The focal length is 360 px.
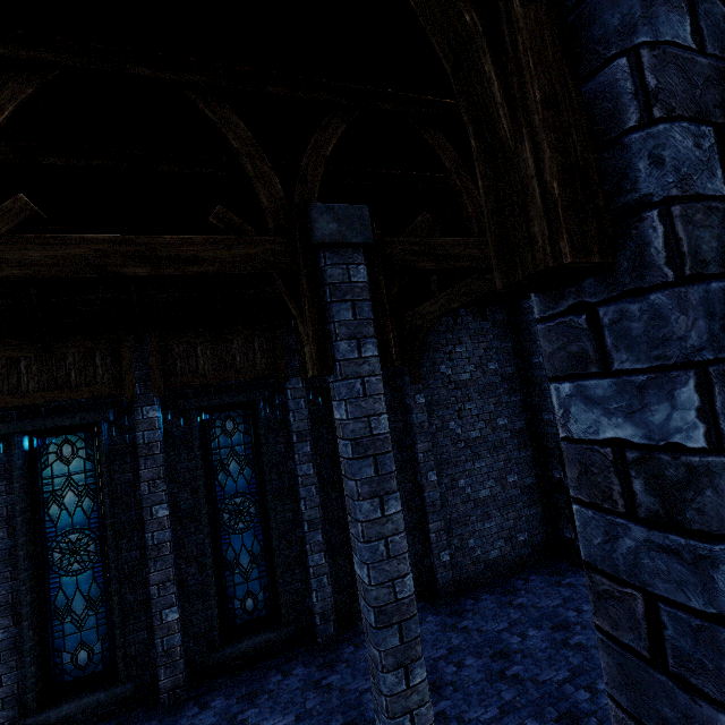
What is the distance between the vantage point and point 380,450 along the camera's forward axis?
3.75m

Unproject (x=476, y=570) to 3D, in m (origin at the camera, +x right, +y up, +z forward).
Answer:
(2.89, -5.28, 9.20)

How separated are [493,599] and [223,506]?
6605 mm

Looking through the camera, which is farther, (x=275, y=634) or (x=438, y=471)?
(x=438, y=471)

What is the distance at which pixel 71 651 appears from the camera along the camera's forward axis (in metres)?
6.79

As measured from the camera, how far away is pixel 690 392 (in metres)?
0.88

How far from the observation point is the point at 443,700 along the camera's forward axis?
19.8 feet

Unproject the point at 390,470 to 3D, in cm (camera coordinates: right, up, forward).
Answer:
(29, -112, 376)

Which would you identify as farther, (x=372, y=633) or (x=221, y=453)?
(x=221, y=453)

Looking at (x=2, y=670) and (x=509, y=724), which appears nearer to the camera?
(x=509, y=724)

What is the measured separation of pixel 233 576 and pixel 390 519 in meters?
5.95

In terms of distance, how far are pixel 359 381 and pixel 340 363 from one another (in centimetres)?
28

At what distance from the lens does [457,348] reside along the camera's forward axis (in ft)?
32.3

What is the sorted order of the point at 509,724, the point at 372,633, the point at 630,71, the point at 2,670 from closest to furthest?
1. the point at 630,71
2. the point at 372,633
3. the point at 509,724
4. the point at 2,670

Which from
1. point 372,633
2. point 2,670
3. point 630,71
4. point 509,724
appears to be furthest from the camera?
point 2,670

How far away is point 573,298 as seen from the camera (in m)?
1.11

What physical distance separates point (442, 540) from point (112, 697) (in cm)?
711

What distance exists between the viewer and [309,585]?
7.98m

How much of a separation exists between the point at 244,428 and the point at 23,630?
492 cm

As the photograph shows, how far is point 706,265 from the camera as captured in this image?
0.88 meters

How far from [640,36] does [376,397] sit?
3.18m

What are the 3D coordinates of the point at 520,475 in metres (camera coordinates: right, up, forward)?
(4.36, -3.11, 9.99)

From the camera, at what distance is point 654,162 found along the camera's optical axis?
905 mm
